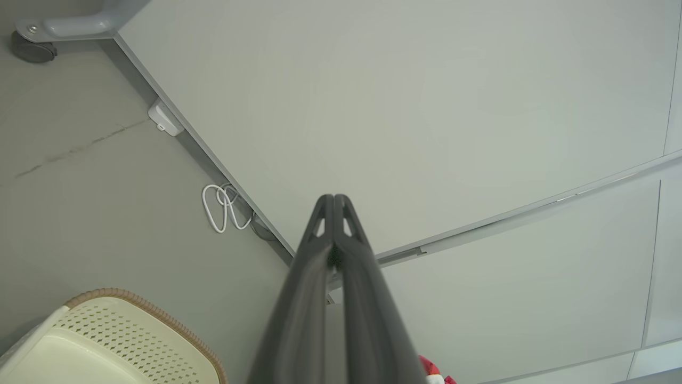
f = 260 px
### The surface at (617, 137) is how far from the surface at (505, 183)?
12.0 inches.

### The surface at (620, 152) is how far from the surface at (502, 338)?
37.3 inches.

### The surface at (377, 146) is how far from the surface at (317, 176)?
7.9 inches.

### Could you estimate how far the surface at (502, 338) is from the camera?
46.7 inches.

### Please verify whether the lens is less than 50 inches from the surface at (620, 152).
Yes.

